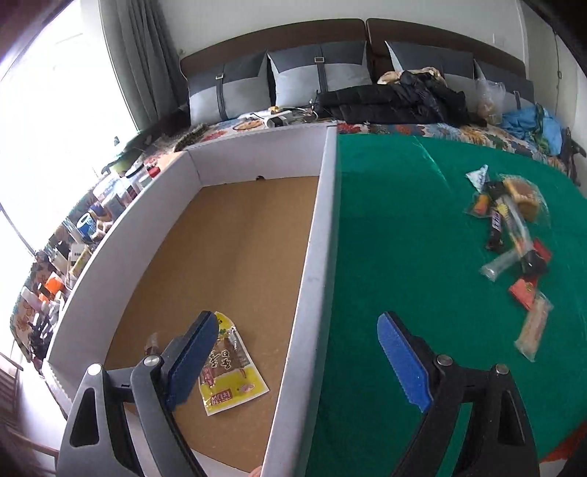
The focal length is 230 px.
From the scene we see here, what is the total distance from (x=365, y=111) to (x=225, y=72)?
0.906 meters

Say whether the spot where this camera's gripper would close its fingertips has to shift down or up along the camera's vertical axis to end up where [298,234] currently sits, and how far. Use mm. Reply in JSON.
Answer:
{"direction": "up", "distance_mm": 58}

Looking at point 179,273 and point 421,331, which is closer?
point 421,331

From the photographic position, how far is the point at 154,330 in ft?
0.782

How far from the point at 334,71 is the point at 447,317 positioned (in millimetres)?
1252

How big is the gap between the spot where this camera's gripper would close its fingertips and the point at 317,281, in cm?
2.4

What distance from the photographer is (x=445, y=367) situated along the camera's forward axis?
0.061 metres

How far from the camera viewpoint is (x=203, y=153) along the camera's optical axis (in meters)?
0.400

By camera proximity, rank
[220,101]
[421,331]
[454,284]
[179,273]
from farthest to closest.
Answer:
1. [220,101]
2. [179,273]
3. [454,284]
4. [421,331]

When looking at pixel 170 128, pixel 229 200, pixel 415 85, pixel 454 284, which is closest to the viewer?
pixel 454 284

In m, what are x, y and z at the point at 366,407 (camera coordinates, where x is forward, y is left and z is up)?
(0.163, -0.064, -0.141)

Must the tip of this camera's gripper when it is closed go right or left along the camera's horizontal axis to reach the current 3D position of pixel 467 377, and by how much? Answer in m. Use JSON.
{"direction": "right", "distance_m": 0.062}

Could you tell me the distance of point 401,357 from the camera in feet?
0.256

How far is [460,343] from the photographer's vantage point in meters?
0.176

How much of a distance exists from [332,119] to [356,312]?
0.878m

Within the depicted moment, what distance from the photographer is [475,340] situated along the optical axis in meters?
0.173

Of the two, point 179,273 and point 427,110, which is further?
point 427,110

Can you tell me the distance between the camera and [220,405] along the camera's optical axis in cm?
17.5

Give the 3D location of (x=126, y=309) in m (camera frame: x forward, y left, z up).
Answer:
(0.264, 0.259, -0.088)

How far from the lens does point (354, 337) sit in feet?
0.694

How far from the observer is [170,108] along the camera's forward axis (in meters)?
1.228

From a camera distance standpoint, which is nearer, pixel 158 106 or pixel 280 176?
pixel 280 176

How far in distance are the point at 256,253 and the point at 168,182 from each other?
229 mm

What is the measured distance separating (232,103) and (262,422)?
4.695 feet

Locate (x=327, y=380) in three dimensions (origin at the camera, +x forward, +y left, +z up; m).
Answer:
(0.187, -0.030, -0.121)

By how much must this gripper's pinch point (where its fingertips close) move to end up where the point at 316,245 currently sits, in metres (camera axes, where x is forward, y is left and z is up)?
(0.033, -0.015, 0.039)
